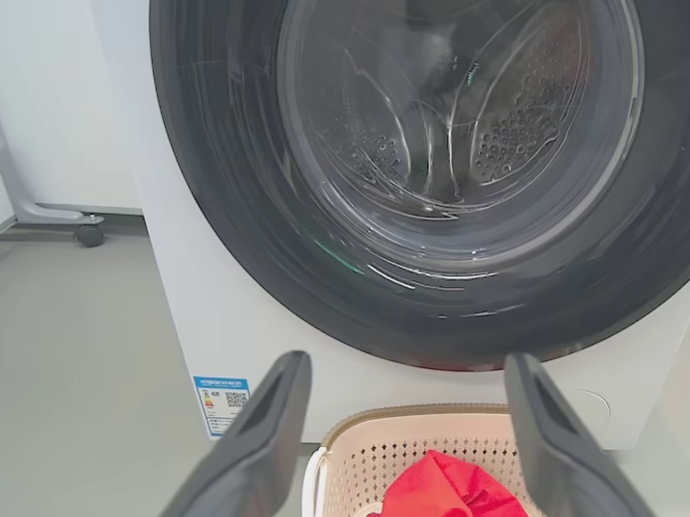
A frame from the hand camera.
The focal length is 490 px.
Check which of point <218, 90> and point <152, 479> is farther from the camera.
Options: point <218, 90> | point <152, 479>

point <152, 479>

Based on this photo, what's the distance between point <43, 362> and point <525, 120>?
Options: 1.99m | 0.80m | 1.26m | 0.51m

0.80m

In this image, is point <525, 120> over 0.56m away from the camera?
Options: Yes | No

No

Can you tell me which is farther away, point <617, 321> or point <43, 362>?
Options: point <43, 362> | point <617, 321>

point <43, 362>

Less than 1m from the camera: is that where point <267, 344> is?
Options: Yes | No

Yes

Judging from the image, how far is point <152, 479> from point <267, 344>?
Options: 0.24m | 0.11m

0.24m

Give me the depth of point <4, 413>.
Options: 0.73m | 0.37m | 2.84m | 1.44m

0.73m

